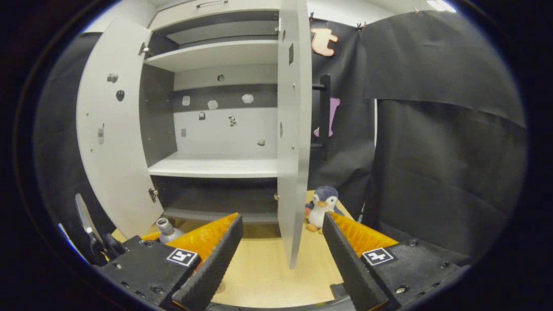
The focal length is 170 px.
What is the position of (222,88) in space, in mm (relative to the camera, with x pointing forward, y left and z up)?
(620, 231, 320)

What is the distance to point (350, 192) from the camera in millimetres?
1125

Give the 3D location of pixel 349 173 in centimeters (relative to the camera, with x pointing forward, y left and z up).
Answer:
(107.6, -51.4, -14.7)

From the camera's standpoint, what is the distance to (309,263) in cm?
44.4

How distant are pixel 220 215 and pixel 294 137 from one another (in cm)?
52.1

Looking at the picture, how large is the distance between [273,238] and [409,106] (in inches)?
37.26

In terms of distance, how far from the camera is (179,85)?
0.59 metres

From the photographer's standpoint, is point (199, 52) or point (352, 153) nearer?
point (199, 52)

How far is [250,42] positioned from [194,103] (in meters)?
0.39

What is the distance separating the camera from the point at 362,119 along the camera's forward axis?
972 mm

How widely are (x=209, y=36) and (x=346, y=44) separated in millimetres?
869

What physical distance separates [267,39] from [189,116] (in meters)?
0.55

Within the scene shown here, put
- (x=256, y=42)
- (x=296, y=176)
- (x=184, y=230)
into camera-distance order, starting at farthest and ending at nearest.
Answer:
(x=184, y=230) → (x=256, y=42) → (x=296, y=176)

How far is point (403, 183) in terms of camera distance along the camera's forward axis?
0.69 m

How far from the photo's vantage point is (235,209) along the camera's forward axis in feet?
2.07

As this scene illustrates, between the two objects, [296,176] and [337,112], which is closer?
[296,176]

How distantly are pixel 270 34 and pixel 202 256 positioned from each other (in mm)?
893

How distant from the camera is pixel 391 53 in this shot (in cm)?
59.4

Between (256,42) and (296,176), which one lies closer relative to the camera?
(296,176)

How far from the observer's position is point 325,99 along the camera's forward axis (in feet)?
0.72

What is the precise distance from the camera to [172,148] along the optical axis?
0.65 metres

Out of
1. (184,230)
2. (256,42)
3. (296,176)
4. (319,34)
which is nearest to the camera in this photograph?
(296,176)

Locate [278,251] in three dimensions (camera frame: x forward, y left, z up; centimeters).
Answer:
(49.7, -0.3, -38.7)
